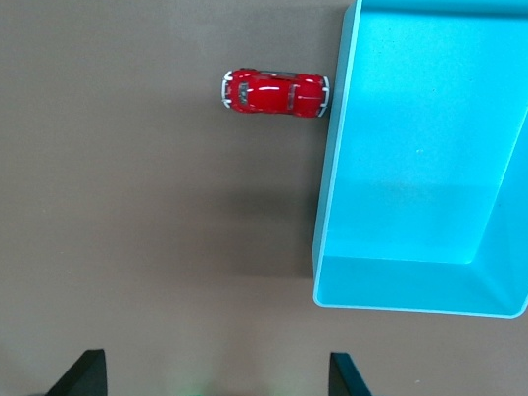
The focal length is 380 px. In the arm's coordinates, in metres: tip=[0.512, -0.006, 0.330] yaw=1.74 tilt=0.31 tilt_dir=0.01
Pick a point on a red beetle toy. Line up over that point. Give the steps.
Red beetle toy: pixel (275, 92)
Where the gripper would land: (247, 162)
Offset right in the picture ~ 0.032 m
Offset up in the picture ~ 0.085 m
Picture right, in the arm's axes = (cos(yaw), sin(yaw)) = (cos(1.74), sin(1.74)) = (-0.168, 0.986)
Picture up, in the arm's axes = (-sin(yaw), cos(yaw)) = (-0.986, -0.168)
Move = offset right * picture right + offset up * picture up = 0.032 * (-0.168, 0.986) + 0.085 * (-0.986, -0.168) = (-0.089, 0.017) m
Target = tip + move = (0.512, -0.006) + (-0.089, 0.017) = (0.423, 0.011) m
Distance to move = sqrt((-0.089)**2 + 0.017**2) = 0.091 m
Lined up before moving (within 0.02 m)? 0.091 >= 0.02, so no
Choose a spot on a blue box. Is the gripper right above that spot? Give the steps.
Blue box: pixel (420, 153)
Where the gripper would land: (247, 162)
Offset right in the picture ~ 0.207 m
Offset up in the picture ~ 0.011 m
Picture right, in the arm's axes = (cos(yaw), sin(yaw)) = (cos(1.74), sin(1.74)) = (-0.168, 0.986)
Picture up, in the arm's axes = (-sin(yaw), cos(yaw)) = (-0.986, -0.168)
Move = offset right * picture right + offset up * picture up = 0.207 * (-0.168, 0.986) + 0.011 * (-0.986, -0.168) = (-0.046, 0.202) m
Target = tip + move = (0.512, -0.006) + (-0.046, 0.202) = (0.466, 0.196) m
Distance to move = sqrt((-0.046)**2 + 0.202**2) = 0.207 m
Lined up (within 0.02 m)? 0.207 >= 0.02, so no
